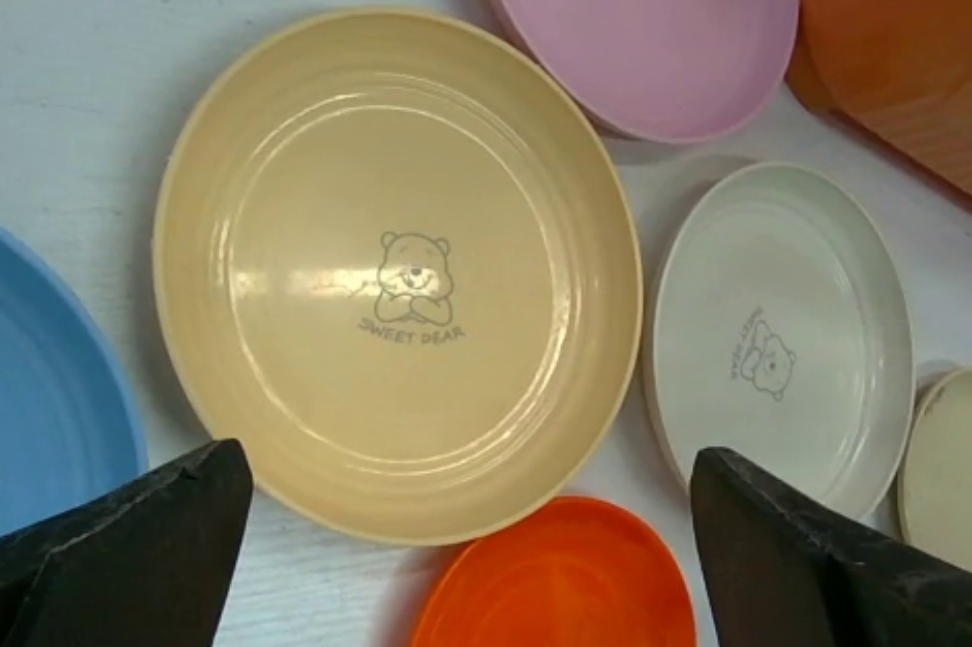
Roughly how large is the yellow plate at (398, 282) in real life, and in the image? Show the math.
True size ≈ 19.5 cm
Edge pixels: (397, 11), (397, 540)
Size in pixels = 540 - 11 = 529 px
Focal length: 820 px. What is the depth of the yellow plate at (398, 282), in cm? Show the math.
Distance = focal length × true size / size in pixels = 820 × 19.5 / 529 = 30.2 cm
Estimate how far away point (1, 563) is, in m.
0.088
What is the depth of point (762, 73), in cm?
40.8
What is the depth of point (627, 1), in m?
0.384
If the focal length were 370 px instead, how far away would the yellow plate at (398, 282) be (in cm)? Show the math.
Distance = focal length × true size / size in pixels = 370 × 19.5 / 529 = 13.6 cm
